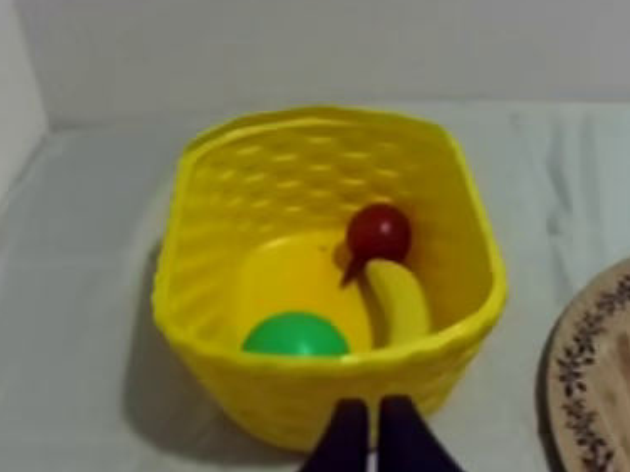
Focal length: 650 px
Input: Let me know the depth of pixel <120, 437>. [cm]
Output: 40.3 centimeters
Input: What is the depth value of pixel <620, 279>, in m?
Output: 0.470 meters
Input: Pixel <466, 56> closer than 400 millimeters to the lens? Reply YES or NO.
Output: NO
